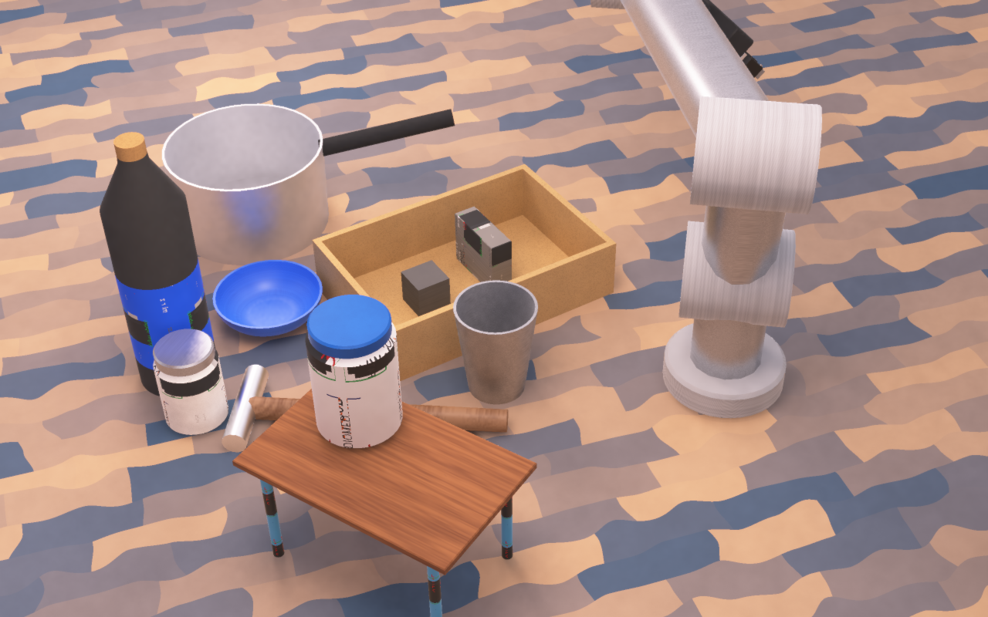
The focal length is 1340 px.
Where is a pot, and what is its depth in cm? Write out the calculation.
Location: (258, 160)
Endpoints: (308, 117), (308, 245)
Apparent size = 245 − 117 = 128 px
Real size ≈ 17.2 cm
Distance from the camera = focal length × real size / apparent size = 1340 × 17.2 / 128 = 180.1 cm
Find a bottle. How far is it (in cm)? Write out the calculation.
Location: (151, 253)
Endpoints: (114, 271), (196, 251)
Apparent size = √((196 − 114)² + (271 − 251)²) = 84 px
Real size ≈ 8.6 cm
Distance from the camera = focal length × real size / apparent size = 1340 × 8.6 / 84 = 137.2 cm
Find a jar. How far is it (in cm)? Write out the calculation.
Location: (354, 371)
Endpoints: (346, 295), (363, 447)
Apparent size = √((363 − 346)² + (447 − 295)²) = 153 px
Real size ≈ 14.3 cm
Distance from the camera = focal length × real size / apparent size = 1340 × 14.3 / 153 = 125.2 cm
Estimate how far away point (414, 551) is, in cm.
115.5
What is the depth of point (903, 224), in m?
1.731
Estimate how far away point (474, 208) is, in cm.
164.3
